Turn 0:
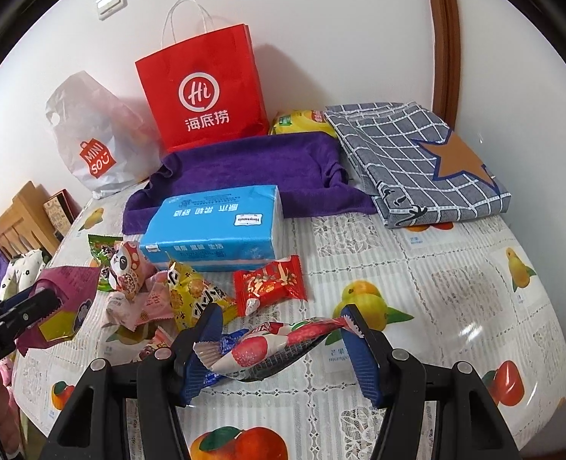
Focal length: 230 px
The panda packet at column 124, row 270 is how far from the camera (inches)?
8.6
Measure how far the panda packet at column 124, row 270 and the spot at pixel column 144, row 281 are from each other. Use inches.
1.2
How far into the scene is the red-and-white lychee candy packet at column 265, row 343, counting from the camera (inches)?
2.9
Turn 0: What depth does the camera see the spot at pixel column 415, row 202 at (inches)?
9.8
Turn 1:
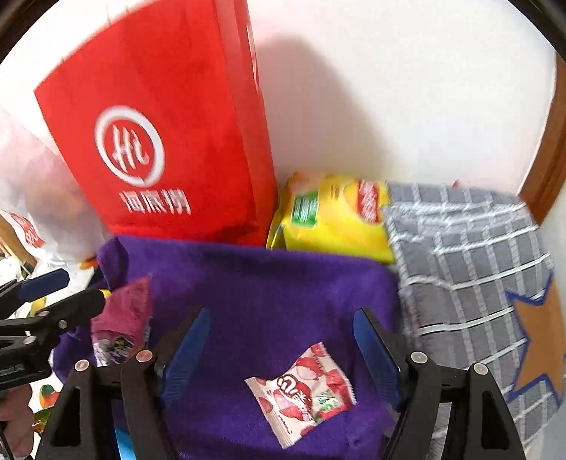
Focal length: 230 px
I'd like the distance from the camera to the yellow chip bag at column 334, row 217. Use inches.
9.6
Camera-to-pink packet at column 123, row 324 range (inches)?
6.2
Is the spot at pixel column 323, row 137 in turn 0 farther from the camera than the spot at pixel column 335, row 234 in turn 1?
yes
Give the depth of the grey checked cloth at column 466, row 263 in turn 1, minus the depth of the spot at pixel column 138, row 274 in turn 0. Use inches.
-1.3
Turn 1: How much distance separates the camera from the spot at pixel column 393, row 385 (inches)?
2.4
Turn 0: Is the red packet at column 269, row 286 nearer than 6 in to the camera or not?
no
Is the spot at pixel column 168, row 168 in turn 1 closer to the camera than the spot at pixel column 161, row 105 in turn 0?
yes
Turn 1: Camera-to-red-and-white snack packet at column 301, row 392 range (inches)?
5.8
